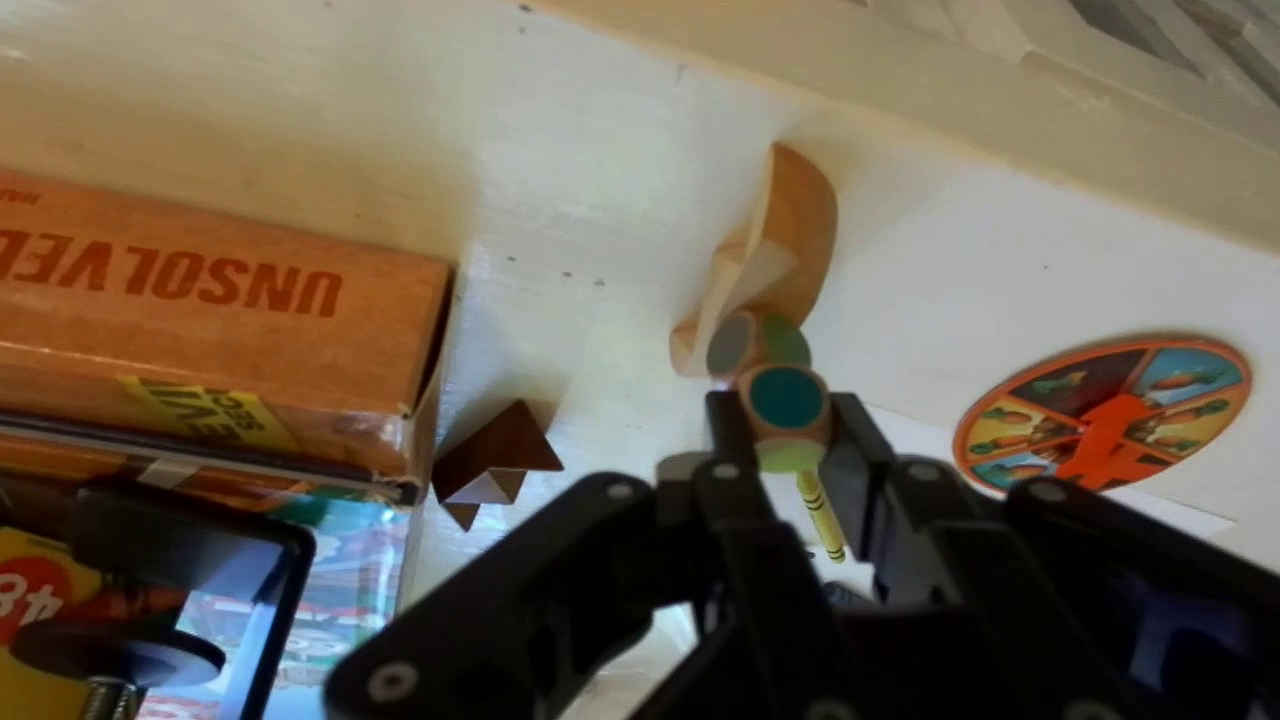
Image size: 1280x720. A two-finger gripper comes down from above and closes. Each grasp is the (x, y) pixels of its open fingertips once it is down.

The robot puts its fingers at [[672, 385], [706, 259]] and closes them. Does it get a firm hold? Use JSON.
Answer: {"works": false, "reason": "slips"}

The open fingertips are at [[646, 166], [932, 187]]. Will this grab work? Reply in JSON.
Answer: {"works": false, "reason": "slips"}

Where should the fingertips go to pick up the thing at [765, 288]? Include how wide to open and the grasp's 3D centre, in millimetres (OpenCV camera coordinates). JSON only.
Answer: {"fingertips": [[669, 265], [822, 308]], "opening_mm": 45, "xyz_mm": [27, -20, 194]}

